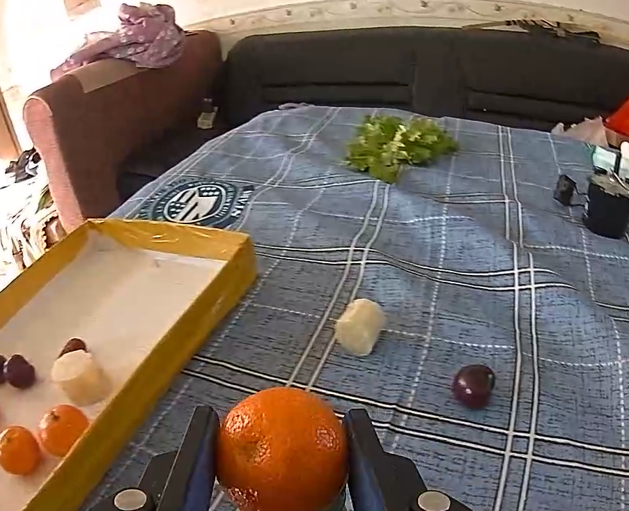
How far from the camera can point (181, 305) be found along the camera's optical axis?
368 mm

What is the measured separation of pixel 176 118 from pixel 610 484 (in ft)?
5.82

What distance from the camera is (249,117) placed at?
5.614 feet

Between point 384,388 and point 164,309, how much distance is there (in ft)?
0.68

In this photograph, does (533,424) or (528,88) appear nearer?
(533,424)

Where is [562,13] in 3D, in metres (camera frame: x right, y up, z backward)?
(0.973, 0.966, -1.261)

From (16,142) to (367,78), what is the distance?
112.91 inches

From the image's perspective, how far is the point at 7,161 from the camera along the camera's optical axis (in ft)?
8.88

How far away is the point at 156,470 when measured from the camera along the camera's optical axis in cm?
8.0

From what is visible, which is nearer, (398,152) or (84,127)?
(398,152)

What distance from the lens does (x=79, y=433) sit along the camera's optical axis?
234 mm

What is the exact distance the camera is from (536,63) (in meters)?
1.25

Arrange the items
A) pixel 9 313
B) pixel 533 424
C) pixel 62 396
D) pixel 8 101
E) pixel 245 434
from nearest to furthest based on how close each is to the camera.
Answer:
pixel 245 434 → pixel 533 424 → pixel 62 396 → pixel 9 313 → pixel 8 101

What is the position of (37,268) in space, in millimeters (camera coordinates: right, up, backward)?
(-299, -6, -395)

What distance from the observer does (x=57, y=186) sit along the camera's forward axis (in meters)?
1.34

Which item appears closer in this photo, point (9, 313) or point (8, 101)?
point (9, 313)

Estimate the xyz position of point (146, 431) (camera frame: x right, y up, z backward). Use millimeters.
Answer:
(-114, -119, -258)

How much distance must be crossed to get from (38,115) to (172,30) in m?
0.59

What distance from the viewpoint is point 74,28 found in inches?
82.44

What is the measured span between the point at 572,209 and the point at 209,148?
21.65 inches

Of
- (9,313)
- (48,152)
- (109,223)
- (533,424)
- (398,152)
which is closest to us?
(533,424)

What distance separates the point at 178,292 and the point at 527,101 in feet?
4.57

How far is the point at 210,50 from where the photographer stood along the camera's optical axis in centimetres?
179.2
